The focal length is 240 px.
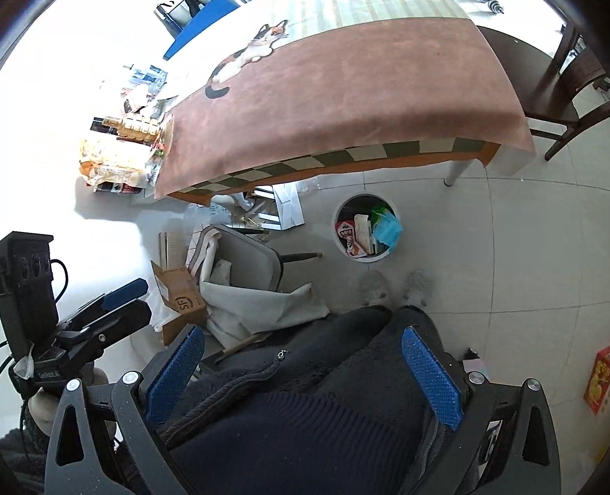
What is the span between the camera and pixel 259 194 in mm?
1158

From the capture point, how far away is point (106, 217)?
0.675m

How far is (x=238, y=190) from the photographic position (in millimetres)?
731

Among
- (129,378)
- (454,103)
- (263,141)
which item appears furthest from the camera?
(263,141)

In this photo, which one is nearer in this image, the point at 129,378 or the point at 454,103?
the point at 129,378

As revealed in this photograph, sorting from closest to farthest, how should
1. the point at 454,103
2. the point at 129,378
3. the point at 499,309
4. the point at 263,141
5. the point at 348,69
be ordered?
the point at 129,378 → the point at 454,103 → the point at 348,69 → the point at 263,141 → the point at 499,309

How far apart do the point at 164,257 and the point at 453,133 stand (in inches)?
41.50

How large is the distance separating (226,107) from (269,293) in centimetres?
59.0

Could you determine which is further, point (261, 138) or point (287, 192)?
point (287, 192)

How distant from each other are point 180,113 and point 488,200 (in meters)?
1.215

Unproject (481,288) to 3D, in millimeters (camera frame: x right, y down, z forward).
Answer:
(764, 169, 815)

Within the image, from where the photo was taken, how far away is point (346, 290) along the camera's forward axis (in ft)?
3.627

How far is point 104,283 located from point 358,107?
96.2cm

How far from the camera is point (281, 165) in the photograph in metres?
0.556

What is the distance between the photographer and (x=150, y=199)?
749 millimetres

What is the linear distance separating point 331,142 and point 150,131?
64.3cm

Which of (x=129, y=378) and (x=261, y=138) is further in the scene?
(x=261, y=138)

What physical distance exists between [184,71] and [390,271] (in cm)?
116.7

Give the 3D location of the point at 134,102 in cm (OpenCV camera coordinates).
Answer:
(-65.6, -57.4, 62.0)

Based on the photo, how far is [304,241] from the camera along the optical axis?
1.214 m

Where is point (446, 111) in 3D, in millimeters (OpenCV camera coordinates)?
(225, -220, 285)

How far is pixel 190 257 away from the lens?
2.705ft

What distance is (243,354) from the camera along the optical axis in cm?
67.0
